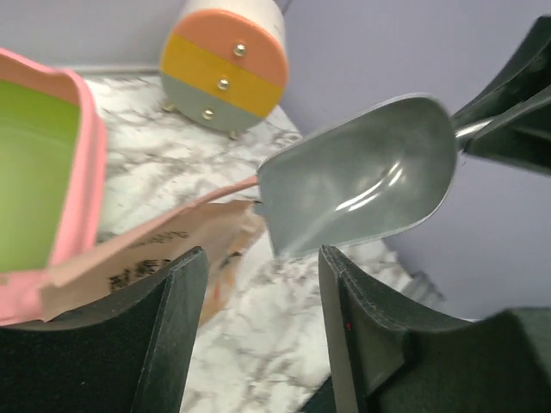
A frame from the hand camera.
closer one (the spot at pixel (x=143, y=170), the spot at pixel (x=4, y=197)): The spot at pixel (x=4, y=197)
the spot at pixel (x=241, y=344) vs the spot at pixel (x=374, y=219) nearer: The spot at pixel (x=374, y=219)
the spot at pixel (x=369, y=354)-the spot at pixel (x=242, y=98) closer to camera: The spot at pixel (x=369, y=354)
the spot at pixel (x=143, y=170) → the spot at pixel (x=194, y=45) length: 23.6 cm
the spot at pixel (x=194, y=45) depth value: 57.9 cm
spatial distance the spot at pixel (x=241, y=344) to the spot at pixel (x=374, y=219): 39.6 cm
